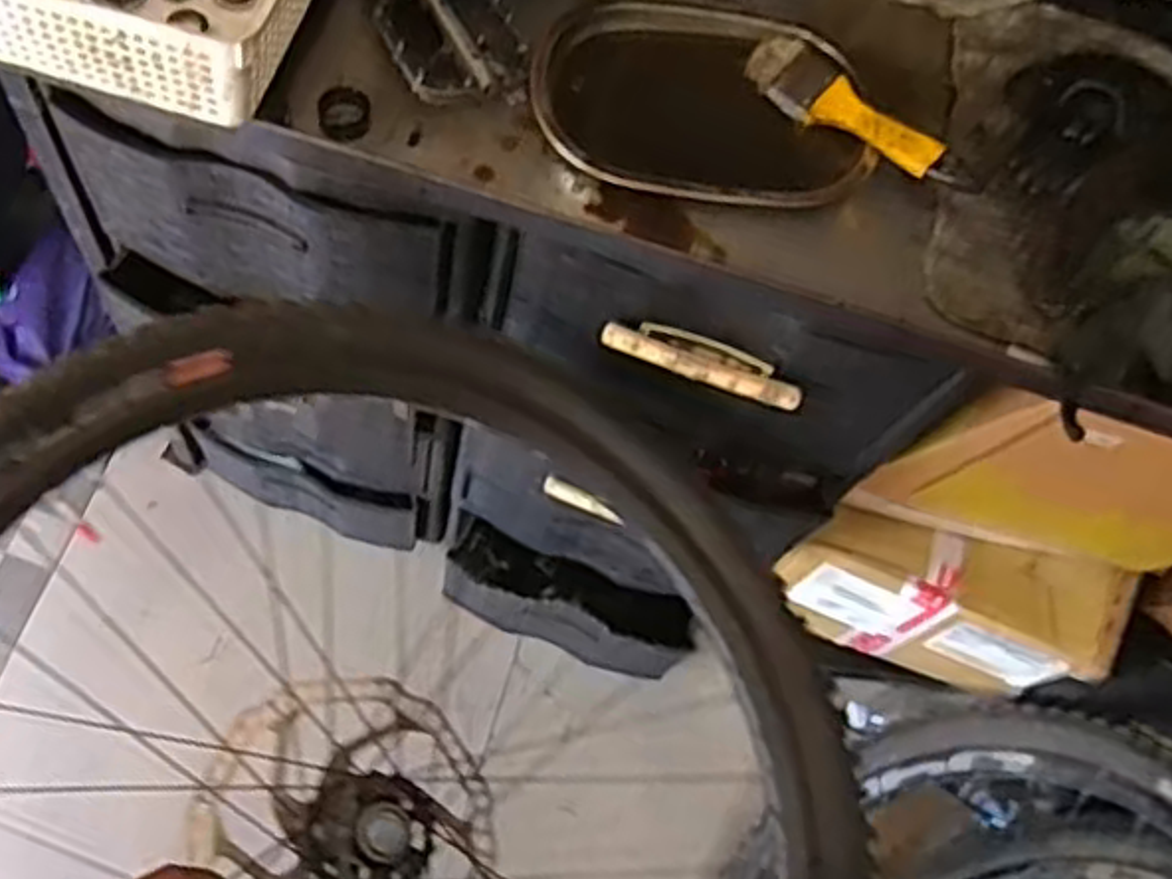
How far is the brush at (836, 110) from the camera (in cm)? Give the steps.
Opposite edges: (755, 45), (926, 178)
Physical span across the view ≈ 13.8 cm
Apparent span = √((926 - 755)² + (178 - 45)²) = 217 px
Focal length ≈ 1110 px
Distance from the camera = focal length × physical span / apparent span = 1110 × 13.8 / 217 = 70.6 cm
